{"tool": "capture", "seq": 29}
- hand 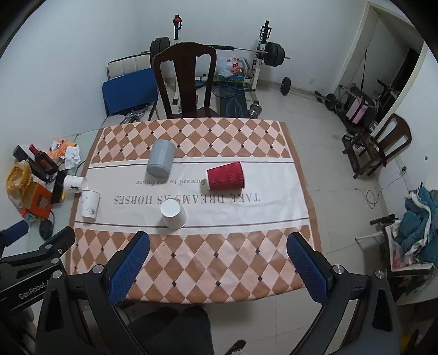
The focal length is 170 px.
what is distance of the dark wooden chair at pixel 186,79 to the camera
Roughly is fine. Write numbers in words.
Nine hundred sixty millimetres.
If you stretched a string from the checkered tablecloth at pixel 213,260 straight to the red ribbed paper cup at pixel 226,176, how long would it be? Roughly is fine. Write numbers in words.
Two hundred thirty-nine millimetres.
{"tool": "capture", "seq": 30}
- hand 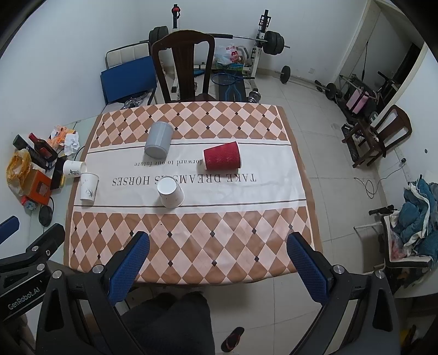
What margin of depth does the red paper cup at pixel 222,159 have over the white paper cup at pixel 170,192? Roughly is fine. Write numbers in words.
Seventy-six millimetres.
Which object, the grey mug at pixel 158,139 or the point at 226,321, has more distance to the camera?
The point at 226,321.
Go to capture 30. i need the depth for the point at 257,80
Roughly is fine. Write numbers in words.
Two thousand seventeen millimetres.
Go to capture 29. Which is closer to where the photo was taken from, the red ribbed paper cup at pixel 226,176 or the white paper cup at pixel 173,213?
The white paper cup.
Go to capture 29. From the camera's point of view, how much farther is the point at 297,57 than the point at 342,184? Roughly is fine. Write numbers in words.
Two hundred twenty-eight millimetres.
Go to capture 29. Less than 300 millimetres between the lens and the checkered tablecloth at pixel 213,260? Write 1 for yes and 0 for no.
0
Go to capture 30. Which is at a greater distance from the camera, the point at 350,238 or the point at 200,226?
The point at 350,238.
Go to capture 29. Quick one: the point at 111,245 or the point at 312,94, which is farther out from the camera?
The point at 312,94.
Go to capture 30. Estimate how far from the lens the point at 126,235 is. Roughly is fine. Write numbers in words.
Four hundred thirty-three millimetres.
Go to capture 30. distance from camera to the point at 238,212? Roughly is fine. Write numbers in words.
Four hundred eighty-nine millimetres.
